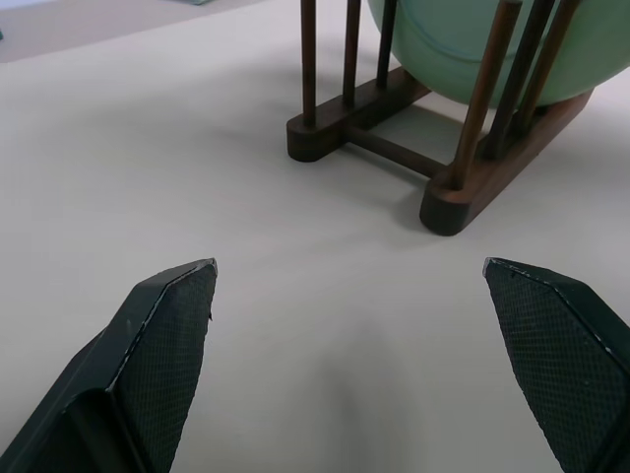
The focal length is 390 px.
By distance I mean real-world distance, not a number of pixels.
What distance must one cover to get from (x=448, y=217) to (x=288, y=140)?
0.339ft

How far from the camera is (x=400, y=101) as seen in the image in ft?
0.909

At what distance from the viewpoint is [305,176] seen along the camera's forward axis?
8.68 inches

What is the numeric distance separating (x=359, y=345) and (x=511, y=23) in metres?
0.126

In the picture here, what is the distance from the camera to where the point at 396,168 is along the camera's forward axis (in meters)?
0.227

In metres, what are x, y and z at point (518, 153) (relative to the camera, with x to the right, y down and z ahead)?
(0.109, -0.046, 0.208)

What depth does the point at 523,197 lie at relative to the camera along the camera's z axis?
0.206m

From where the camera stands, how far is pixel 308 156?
229mm

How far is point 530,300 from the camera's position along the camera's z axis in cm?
8.2

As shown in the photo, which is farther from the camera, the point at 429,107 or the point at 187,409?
the point at 429,107

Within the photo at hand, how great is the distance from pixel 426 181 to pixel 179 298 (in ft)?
0.561

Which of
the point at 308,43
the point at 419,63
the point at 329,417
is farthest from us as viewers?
the point at 419,63

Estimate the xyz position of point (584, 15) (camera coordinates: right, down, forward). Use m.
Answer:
(0.124, -0.104, 0.179)

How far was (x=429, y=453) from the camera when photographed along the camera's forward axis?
0.362 feet

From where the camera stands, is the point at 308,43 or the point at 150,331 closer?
the point at 150,331

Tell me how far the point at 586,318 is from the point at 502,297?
0.094 feet

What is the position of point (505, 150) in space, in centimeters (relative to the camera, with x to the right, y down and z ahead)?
(10.1, -4.7, 20.7)

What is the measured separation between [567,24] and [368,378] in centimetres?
18.4

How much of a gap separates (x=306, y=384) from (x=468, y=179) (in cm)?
12.2

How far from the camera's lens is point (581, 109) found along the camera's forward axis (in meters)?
0.276

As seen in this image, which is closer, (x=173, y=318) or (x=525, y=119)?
(x=173, y=318)

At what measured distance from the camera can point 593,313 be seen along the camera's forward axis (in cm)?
6.7

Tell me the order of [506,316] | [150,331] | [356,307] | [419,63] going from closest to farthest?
[150,331] → [506,316] → [356,307] → [419,63]
